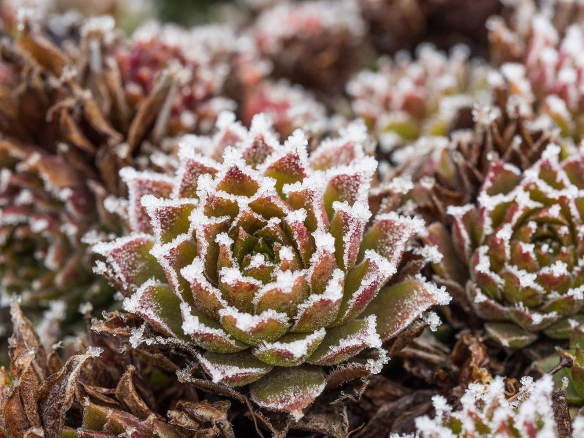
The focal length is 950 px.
From the camera's viewpoint, the closer of the fleshy leaf at (403, 304) and the blurred background succulent at (416, 95) is the fleshy leaf.
For the central succulent rosette at (269, 259), the width is 0.05 metres.
Taking depth into account, the blurred background succulent at (416, 95) and the central succulent rosette at (269, 259) are 0.08 metres apart.
